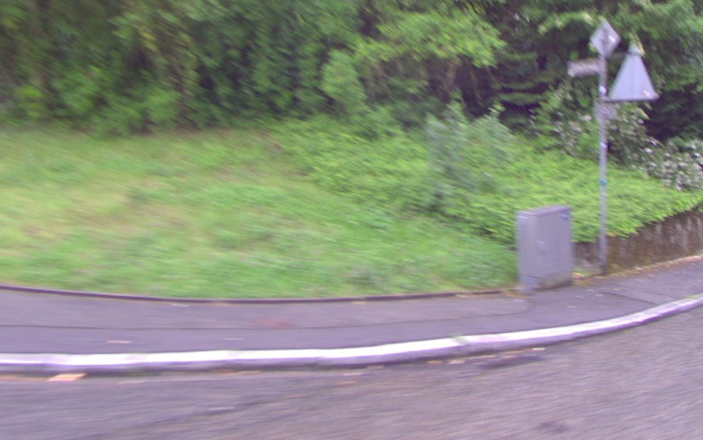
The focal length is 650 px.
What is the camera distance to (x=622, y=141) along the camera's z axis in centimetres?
1293

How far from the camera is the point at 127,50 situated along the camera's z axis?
12.2m

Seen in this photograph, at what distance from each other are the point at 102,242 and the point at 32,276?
953mm

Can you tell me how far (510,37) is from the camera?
13.2m

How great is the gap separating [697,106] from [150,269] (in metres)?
12.0

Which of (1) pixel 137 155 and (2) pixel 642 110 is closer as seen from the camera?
(1) pixel 137 155

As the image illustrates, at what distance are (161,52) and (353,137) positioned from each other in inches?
149

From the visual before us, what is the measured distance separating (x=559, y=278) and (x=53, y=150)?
313 inches

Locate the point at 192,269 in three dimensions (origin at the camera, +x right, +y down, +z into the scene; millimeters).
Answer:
(-1709, 508, 7224)

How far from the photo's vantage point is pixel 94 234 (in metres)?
7.95

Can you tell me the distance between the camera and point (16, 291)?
660cm

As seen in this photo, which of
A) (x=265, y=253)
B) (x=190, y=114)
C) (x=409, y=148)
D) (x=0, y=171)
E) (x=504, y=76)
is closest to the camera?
(x=265, y=253)

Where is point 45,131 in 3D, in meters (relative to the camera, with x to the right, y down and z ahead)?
(-5.39, -1.52, 11.73)

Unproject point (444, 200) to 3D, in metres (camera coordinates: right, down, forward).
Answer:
(1.38, -0.27, 9.56)

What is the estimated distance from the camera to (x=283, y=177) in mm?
10349

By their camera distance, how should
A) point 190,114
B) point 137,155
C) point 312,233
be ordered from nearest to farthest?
point 312,233 → point 137,155 → point 190,114

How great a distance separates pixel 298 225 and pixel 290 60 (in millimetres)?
4307

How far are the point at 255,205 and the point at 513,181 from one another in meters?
4.42

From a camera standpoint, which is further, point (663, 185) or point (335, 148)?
point (663, 185)

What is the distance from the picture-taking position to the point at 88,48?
43.4ft

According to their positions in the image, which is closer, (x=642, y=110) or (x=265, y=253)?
(x=265, y=253)

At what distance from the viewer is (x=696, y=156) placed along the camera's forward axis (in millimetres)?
12929

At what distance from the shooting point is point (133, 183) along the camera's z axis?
9.21m
